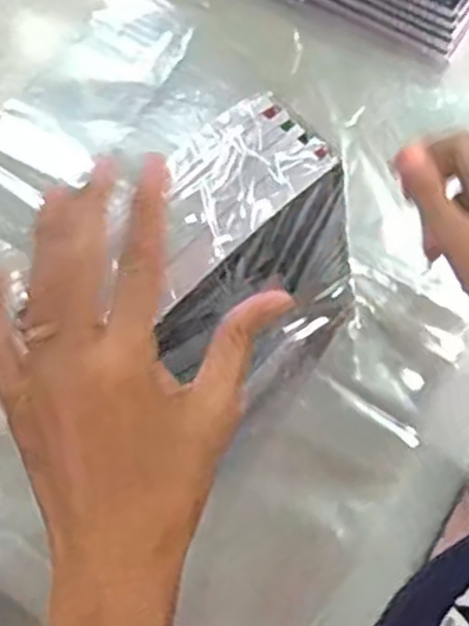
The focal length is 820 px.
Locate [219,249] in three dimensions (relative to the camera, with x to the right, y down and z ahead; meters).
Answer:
(-0.006, -0.030, 0.379)

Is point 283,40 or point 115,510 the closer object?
point 115,510

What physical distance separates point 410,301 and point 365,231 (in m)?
0.06

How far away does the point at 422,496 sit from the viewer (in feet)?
1.70

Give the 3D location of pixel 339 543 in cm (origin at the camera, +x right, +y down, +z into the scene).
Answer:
(6.4, 13.5, 51.6)

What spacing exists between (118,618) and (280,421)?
0.23 metres

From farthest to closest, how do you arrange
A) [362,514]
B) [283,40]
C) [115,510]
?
[283,40]
[362,514]
[115,510]

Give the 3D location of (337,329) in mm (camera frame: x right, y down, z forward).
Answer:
(71, 10, 561)

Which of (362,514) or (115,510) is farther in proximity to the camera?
(362,514)

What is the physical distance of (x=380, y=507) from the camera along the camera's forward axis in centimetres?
51.7

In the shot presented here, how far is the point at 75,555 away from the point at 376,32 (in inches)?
17.42

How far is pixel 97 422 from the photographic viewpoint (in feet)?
1.09

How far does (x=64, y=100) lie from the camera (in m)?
0.62

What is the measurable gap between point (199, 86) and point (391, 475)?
31.6 cm

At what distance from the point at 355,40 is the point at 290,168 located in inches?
10.95

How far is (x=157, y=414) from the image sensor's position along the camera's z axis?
1.105 feet

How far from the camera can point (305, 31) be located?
0.62 meters

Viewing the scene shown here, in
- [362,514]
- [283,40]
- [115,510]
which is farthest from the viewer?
[283,40]

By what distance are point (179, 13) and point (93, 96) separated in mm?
97

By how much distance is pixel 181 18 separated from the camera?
63.4cm

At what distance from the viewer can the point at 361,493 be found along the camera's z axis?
1.713 ft

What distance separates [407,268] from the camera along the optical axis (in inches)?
22.12
